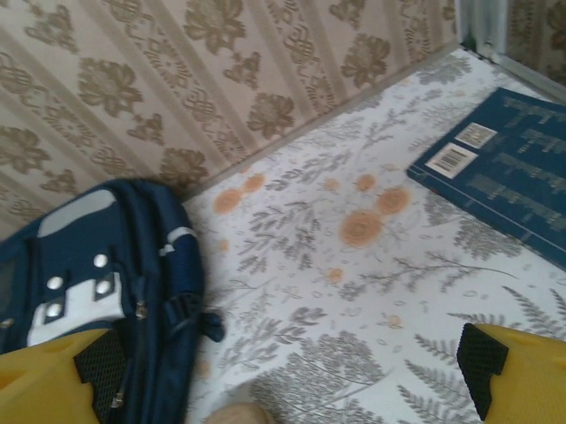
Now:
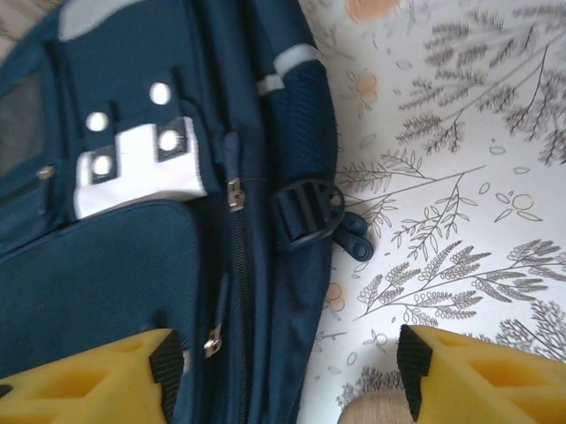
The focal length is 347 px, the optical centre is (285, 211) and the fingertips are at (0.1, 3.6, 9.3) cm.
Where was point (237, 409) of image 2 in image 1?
out of view
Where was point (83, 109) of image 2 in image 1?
[46, 276]
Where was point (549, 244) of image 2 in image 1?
[305, 308]
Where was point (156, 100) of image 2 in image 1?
[97, 264]
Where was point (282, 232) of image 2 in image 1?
[167, 326]
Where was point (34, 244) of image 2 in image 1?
out of view
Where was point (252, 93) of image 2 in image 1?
[155, 254]
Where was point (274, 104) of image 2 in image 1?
[169, 259]
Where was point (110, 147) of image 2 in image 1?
[62, 297]
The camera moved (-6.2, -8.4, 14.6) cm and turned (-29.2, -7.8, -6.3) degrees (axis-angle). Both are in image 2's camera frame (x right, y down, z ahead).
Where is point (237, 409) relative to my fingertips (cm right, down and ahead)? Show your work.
Same point in image 1: out of view, so can't triangulate
Estimated depth ~ 16.1 cm
Right of the camera = (x - centre x) * depth / focal length = (237 - 285) * 16.1 / 347 = -2.2 cm
Down from the camera = (y - centre y) * depth / focal length = (409 - 211) * 16.1 / 347 = 9.2 cm
Offset = (right, down, depth) - fingertips = (-2.2, 9.2, 16.1) - (0.1, 3.6, 9.3) = (-2.3, 5.6, 6.8) cm
Would the fingertips close on that exact spot? no
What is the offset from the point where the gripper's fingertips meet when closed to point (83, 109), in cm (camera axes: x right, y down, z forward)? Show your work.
Same point in image 1: (46, 276)
Lens distortion: small, but there's too little parallax to triangulate reliably
Estimated depth ~ 25.9 cm
Right of the camera ~ -15.3 cm
Down from the camera ~ -7.8 cm
Offset = (right, down, depth) - fingertips = (-15.3, -7.8, 25.9) - (0.1, 3.6, 9.3) = (-15.4, -11.4, 16.6) cm
Would the fingertips close on that exact spot? no
